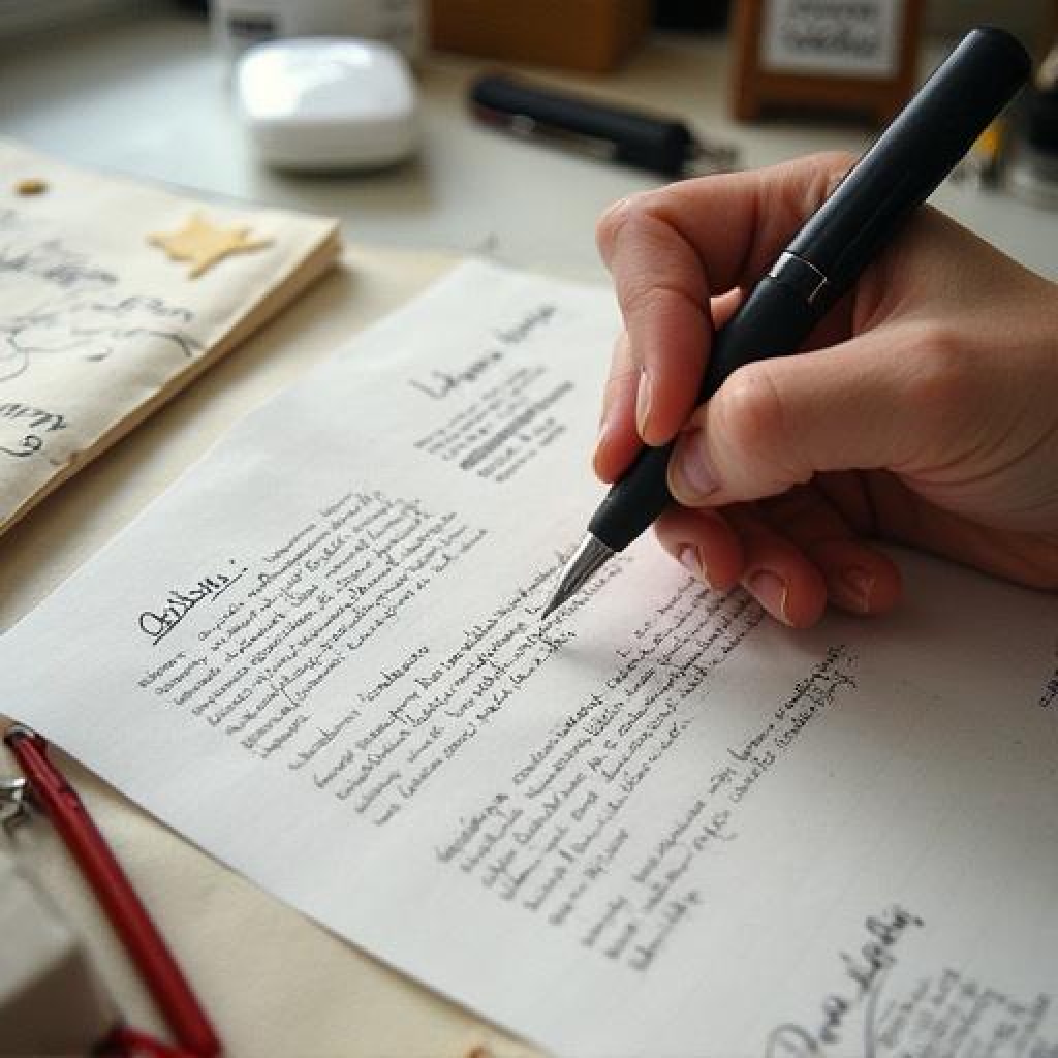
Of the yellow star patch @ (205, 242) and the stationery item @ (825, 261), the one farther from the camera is the yellow star patch.
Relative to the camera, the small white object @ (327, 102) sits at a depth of 55.0 centimeters.
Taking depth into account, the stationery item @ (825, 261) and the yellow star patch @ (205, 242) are 18.3 centimeters apart.
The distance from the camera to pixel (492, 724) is 37.6 centimeters.
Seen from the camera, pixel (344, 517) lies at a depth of 42.3 centimeters.
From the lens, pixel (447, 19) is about 64.2 centimeters away.
